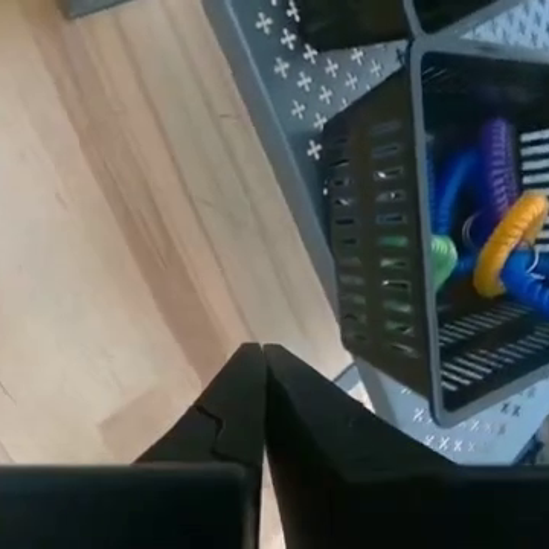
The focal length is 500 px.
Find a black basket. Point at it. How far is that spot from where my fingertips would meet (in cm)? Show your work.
Where the fingertips would meet: at (269, 362), depth ≈ 10.9 cm
Black basket: at (464, 345), depth ≈ 19.3 cm
Forward = object depth − fingertip depth = 19.3 − 10.9 = 8.4 cm
Right of the fingertips ≈ 8.5 cm
Down from the fingertips ≈ 0.8 cm
Distance = √(forward² + right² + down²) = √(8.4² + 8.5² + 0.8²) = 12.0 cm
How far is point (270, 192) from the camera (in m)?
0.342
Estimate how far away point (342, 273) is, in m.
0.188
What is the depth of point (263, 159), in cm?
33.7
